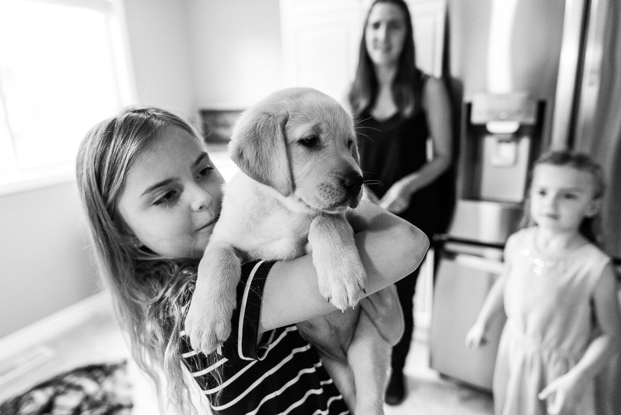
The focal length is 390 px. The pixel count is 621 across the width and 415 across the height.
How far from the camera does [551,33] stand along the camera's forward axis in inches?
60.6

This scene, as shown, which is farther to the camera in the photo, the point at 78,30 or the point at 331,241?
the point at 78,30

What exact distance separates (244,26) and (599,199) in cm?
332

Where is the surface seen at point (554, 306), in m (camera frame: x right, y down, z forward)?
(0.92, 0.37, 1.47)

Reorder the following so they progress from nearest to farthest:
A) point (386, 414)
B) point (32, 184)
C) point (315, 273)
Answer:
point (315, 273), point (386, 414), point (32, 184)

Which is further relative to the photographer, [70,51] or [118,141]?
[70,51]

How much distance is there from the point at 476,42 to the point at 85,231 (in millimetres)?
1976

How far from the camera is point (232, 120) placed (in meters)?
3.99

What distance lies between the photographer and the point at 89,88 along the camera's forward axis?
3395 mm

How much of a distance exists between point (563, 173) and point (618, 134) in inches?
11.7

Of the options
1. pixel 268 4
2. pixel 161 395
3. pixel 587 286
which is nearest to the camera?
pixel 161 395

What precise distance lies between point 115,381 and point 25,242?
4.01ft

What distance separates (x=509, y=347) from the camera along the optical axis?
1644 mm

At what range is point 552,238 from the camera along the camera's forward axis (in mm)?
1521

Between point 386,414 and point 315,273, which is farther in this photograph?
point 386,414

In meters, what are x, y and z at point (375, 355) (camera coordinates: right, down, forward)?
(0.16, 0.36, 0.96)

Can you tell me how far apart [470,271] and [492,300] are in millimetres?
236

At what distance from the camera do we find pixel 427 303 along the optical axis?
2242 mm

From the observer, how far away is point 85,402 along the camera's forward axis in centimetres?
221

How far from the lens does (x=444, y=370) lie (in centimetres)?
213

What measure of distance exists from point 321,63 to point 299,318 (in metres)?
1.83

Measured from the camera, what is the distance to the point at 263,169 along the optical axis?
0.84 metres

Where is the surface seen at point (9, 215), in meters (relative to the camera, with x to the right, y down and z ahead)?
(-2.04, 0.05, 2.65)
